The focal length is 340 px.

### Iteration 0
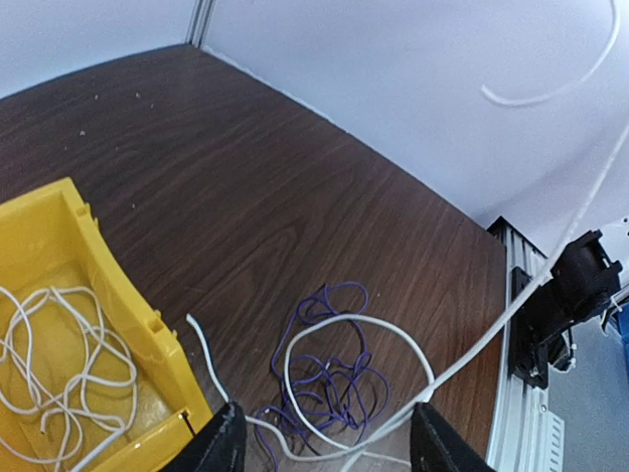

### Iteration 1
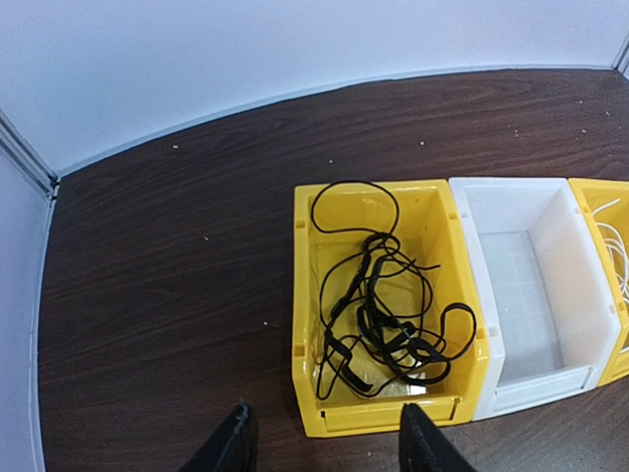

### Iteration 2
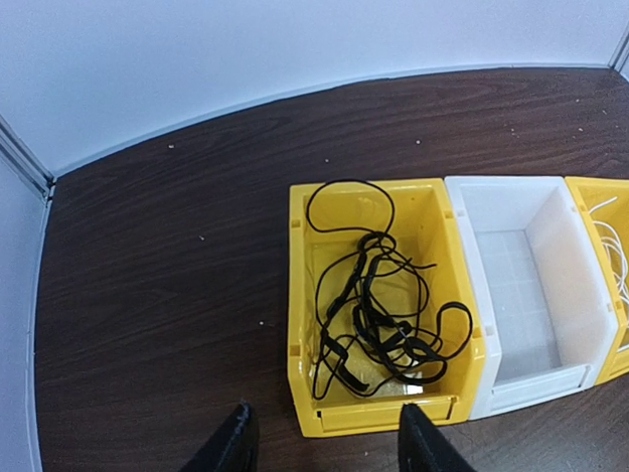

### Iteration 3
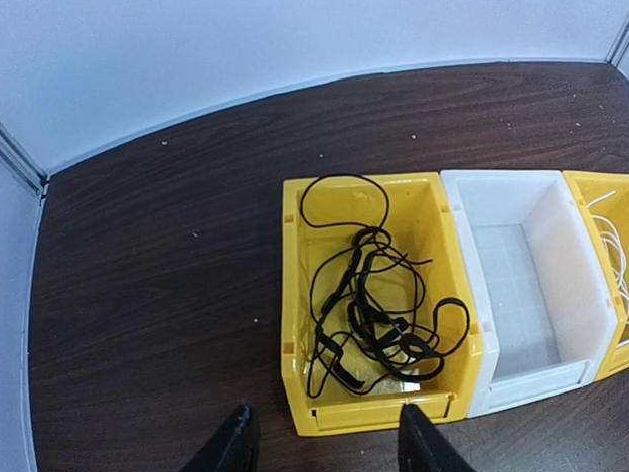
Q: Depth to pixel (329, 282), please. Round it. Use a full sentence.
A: In this image, the depth of pixel (329, 282) is roughly 0.29 meters.
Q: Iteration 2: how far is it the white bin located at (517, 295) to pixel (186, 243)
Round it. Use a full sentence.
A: Pixel (186, 243) lies at a distance from the white bin located at (517, 295) of about 0.33 meters.
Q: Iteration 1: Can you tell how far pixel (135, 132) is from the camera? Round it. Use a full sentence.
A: Relative to the camera, pixel (135, 132) sits at a depth of 0.44 meters.
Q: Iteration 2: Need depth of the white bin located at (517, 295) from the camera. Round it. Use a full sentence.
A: The white bin located at (517, 295) appears at a camera distance of 0.27 meters.
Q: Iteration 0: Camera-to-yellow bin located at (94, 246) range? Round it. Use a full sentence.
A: The estimated depth of the yellow bin located at (94, 246) from the camera is 0.16 meters.
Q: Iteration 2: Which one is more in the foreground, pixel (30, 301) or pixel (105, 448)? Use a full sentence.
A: Of pixel (30, 301) and pixel (105, 448), the one in front from the camera's view is pixel (105, 448).
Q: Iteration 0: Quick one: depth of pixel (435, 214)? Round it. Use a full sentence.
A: Relative to the camera, pixel (435, 214) sits at a depth of 0.47 meters.
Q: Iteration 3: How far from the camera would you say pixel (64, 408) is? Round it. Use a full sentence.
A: The image puts pixel (64, 408) at a depth of 0.24 meters.
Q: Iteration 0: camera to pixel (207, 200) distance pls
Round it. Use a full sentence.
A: The camera is separated from pixel (207, 200) by 0.32 meters.
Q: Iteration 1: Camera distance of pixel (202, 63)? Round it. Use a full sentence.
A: The camera sees pixel (202, 63) at a depth of 0.39 meters.
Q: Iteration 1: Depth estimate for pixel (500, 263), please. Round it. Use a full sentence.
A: The estimated depth of pixel (500, 263) from the camera is 0.29 meters.
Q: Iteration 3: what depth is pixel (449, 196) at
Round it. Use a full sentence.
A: Pixel (449, 196) has a depth from the camera of 0.24 meters.
